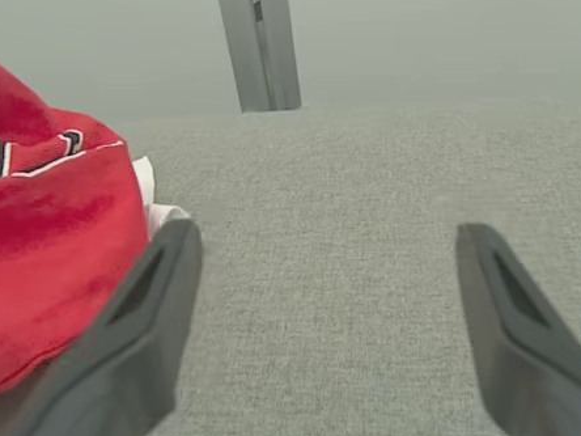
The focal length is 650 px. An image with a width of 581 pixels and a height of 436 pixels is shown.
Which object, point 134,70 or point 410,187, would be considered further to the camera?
point 134,70

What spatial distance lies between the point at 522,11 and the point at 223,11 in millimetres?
331

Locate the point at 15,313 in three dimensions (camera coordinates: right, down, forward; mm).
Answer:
(-93, 32, 222)

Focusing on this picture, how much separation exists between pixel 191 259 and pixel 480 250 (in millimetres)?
44

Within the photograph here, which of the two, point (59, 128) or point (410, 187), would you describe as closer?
point (59, 128)

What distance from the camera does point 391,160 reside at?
370mm

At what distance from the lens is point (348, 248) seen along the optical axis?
0.30m

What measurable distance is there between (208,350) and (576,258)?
160 millimetres

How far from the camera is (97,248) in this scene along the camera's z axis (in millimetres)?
260

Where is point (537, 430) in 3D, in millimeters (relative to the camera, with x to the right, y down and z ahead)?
(29, 25, 75)

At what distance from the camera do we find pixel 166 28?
74.1cm

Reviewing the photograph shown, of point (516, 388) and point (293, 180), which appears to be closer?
point (516, 388)

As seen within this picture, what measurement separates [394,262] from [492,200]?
0.07 m

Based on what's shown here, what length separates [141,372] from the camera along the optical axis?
0.08m

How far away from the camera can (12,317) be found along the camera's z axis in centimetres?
22.1

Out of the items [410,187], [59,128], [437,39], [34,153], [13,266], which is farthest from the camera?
[437,39]

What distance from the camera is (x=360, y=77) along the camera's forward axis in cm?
75.3

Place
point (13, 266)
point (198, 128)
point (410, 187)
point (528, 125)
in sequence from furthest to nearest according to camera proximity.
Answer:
point (198, 128) > point (528, 125) > point (410, 187) > point (13, 266)

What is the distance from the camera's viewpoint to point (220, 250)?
31.3 centimetres

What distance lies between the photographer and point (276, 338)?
0.26m

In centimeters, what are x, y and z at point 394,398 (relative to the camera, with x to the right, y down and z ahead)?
(3.7, 6.4, 23.2)

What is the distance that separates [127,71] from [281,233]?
53.1 cm

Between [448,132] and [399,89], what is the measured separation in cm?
37.1
